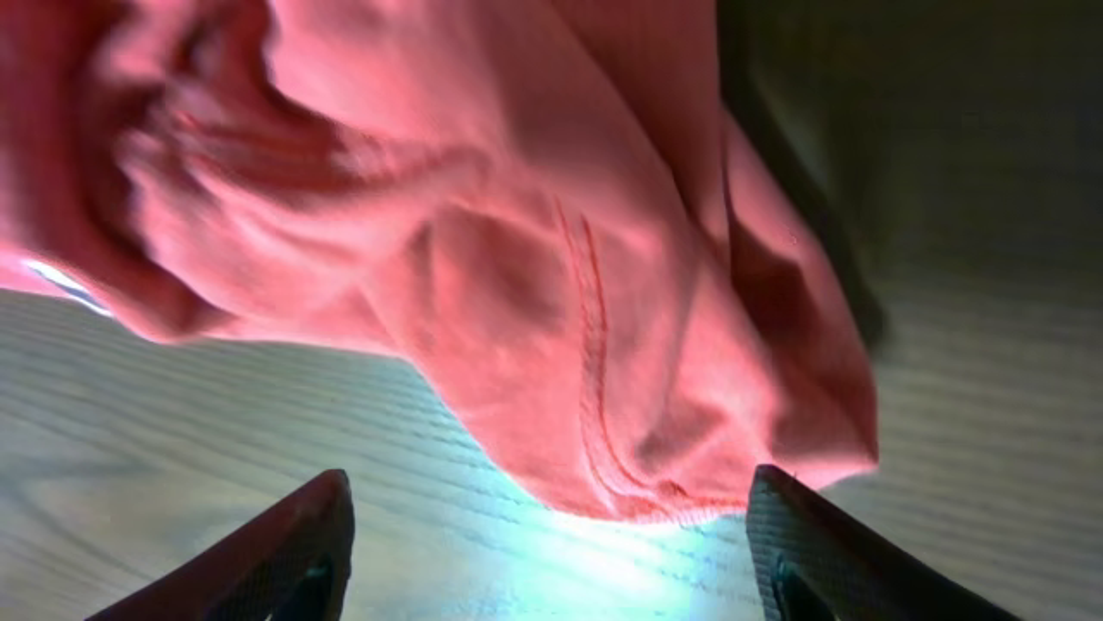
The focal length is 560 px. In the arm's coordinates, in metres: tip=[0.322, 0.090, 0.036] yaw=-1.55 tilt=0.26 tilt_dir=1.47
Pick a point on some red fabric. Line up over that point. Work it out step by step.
Red fabric: at (445, 183)
Where the gripper would land: (578, 426)
Offset right in the picture ≈ -0.025 m
Offset up in the picture ≈ 0.051 m
Picture right, in the arm's axes = (cos(yaw), sin(yaw)) = (cos(-1.55), sin(-1.55)) = (0.021, -1.000)
Picture up, in the arm's axes = (-sin(yaw), cos(yaw)) = (1.000, 0.021)
Move = offset right × picture right + offset up × picture up = -0.025 × (0.021, -1.000) + 0.051 × (1.000, 0.021) = (0.050, 0.026) m
Target = tip + move = (0.322, 0.090) + (0.050, 0.026) = (0.372, 0.116) m
Length of the move = √(0.050² + 0.026²) = 0.056 m
Lined up already (within 0.02 m)? 0.056 ≥ 0.02, so no
